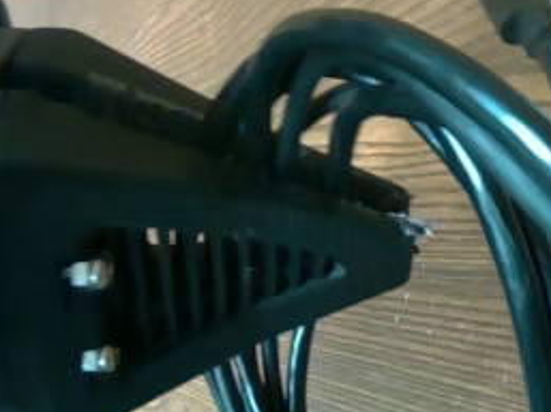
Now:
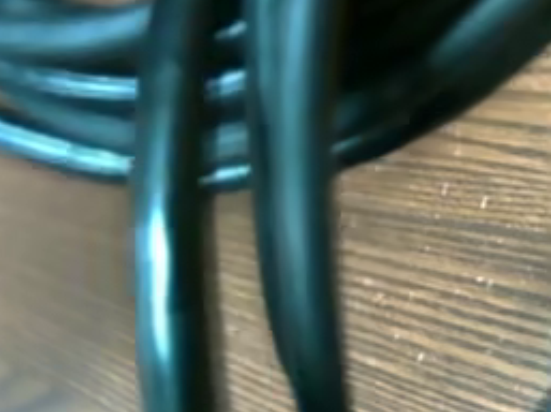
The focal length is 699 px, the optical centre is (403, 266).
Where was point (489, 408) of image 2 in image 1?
out of view
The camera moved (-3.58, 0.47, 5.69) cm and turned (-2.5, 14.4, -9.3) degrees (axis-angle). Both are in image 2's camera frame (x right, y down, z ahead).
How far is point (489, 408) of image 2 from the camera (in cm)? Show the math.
In image 1: out of view, so can't triangulate
Estimated depth ≈ 16.8 cm
